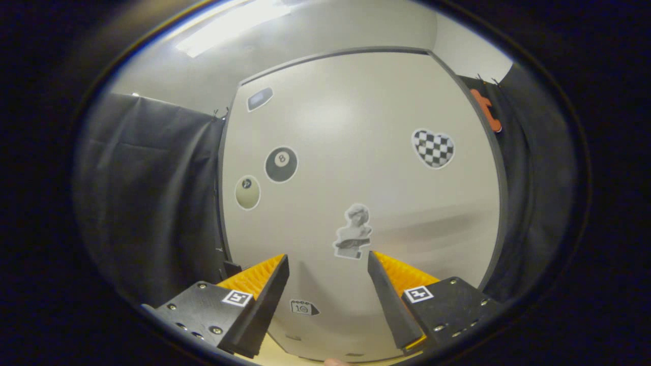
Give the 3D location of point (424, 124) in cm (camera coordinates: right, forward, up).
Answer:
(9.8, 13.9, 7.6)

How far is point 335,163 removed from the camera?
6.30 inches

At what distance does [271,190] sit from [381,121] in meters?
0.144

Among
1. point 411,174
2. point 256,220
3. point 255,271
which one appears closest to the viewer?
point 255,271

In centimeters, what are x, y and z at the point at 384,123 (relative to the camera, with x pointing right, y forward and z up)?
(5.6, 15.1, 7.7)

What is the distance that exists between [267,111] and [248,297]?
235 mm

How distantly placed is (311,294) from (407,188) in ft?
0.530

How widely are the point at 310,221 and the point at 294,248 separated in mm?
38

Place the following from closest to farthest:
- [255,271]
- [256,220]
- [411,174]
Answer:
[255,271], [411,174], [256,220]

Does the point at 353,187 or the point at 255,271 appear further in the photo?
the point at 353,187

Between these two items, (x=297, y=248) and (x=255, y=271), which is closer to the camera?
(x=255, y=271)

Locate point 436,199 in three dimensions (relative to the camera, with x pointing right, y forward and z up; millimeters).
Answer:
(97, 129, -10)

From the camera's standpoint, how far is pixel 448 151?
12.9 cm

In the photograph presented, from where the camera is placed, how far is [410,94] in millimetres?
145

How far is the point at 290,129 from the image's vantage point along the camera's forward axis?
180 millimetres

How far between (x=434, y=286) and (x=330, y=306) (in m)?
0.130

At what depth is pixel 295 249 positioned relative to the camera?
160mm

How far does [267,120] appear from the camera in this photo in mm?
193

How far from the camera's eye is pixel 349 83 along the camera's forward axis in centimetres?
16.8

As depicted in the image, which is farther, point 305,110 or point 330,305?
point 305,110

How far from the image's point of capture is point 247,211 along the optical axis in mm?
183

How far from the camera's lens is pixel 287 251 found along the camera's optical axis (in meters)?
0.163

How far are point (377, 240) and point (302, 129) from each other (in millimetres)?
154
